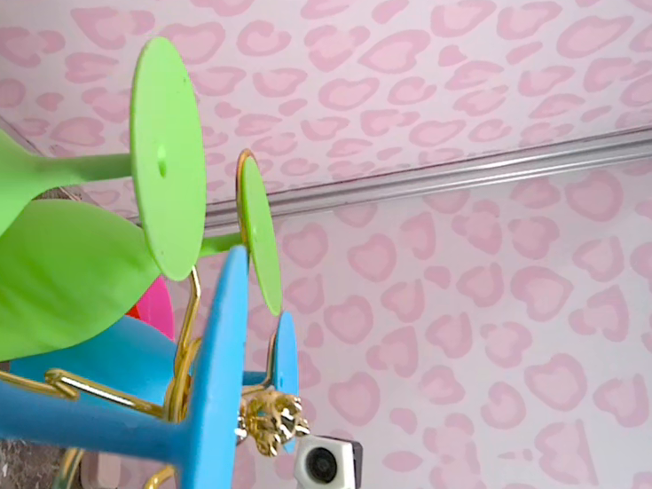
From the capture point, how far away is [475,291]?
3.153 feet

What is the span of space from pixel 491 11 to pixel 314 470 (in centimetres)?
48.7

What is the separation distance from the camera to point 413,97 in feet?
2.625

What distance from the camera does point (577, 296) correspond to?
95.3cm

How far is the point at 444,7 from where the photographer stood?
656 millimetres

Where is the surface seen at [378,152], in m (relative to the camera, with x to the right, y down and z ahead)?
(0.065, -0.128, 0.915)

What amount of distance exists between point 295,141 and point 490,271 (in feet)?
1.133

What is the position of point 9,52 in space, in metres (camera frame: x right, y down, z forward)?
(-0.330, -0.189, 0.557)

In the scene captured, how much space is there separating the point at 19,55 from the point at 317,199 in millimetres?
529

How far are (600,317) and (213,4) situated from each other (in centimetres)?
67.6

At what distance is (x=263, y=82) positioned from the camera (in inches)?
27.81

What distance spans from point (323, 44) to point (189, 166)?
433 millimetres

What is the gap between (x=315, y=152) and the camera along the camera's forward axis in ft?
2.894

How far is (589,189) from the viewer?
0.988 m

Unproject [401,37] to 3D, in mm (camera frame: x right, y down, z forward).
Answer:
(73, -212, 685)

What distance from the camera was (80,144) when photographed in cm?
74.0

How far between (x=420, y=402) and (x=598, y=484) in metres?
0.225

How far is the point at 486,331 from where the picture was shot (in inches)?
37.31
